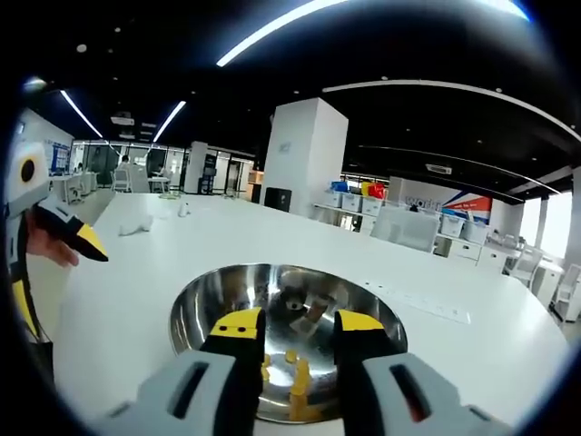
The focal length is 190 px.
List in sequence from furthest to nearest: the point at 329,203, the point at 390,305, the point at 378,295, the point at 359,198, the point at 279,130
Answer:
1. the point at 279,130
2. the point at 329,203
3. the point at 359,198
4. the point at 378,295
5. the point at 390,305

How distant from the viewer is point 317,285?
8.58 inches

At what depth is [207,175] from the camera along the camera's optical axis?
590.0 cm

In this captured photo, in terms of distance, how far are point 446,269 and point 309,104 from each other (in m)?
3.21

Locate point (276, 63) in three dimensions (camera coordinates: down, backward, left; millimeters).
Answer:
(-2304, -2112, 329)

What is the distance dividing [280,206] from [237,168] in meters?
3.48

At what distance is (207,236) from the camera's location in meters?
0.57

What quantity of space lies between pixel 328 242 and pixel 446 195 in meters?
8.10

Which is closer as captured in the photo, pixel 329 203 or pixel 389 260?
pixel 389 260

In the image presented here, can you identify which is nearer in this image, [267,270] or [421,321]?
[267,270]

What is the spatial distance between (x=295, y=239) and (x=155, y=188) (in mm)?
6011

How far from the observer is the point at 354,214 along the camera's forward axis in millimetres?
2513

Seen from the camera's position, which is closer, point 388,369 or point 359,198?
point 388,369

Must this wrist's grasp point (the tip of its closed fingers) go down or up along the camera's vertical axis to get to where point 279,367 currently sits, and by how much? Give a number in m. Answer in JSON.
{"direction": "down", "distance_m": 0.084}

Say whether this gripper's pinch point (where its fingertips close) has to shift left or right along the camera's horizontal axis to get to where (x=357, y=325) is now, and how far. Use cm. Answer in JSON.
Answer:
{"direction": "right", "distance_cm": 1.8}

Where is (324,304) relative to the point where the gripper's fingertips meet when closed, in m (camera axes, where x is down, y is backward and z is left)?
(0.038, -0.066, -0.017)

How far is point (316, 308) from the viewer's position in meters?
0.19

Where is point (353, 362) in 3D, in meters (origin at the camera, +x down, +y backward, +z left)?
(0.053, -0.054, -0.020)

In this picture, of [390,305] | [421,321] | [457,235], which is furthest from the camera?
[457,235]

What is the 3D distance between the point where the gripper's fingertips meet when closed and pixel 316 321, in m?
0.07

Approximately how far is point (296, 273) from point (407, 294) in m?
0.32

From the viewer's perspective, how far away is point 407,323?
0.26m

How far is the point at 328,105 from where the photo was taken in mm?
2962

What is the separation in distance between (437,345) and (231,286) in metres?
0.32

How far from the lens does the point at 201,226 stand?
0.66m

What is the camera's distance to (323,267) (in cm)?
49.2

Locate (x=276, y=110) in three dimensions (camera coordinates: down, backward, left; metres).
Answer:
(-2.197, -3.395, 0.449)
